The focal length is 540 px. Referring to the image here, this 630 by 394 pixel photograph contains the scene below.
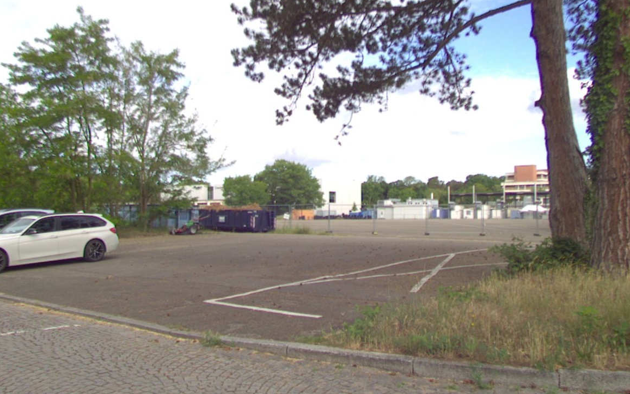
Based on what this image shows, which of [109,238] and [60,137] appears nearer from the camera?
[109,238]

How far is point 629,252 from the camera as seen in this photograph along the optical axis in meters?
9.37

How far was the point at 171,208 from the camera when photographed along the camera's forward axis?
93.4 ft

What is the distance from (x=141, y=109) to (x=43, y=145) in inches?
208

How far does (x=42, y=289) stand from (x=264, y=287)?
15.5 feet

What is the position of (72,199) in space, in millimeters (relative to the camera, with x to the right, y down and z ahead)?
(-11453, 119, 25256)

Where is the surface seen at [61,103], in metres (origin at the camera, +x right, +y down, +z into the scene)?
(-11.36, -4.04, 23.89)

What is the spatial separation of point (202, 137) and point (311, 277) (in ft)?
66.8

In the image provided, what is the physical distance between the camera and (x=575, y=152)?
10.7 meters

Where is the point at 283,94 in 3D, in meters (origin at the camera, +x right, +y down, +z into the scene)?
(-0.83, -2.57, 14.01)

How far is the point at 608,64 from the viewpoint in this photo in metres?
9.38

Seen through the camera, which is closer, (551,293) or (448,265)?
(551,293)

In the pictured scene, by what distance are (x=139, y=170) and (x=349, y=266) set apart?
16.4 metres

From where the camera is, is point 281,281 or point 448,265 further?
point 448,265

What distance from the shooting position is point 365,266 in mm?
13643

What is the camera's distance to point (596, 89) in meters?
9.60

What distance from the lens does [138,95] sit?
26.7m

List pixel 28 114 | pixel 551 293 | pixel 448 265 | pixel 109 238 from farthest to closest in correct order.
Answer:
pixel 28 114
pixel 109 238
pixel 448 265
pixel 551 293

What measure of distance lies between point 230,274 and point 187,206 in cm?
1692

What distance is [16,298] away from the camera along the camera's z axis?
10186 millimetres

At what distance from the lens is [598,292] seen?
788 cm

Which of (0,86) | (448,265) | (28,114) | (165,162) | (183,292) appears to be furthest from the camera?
(165,162)

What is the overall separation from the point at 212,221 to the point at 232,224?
2143 millimetres
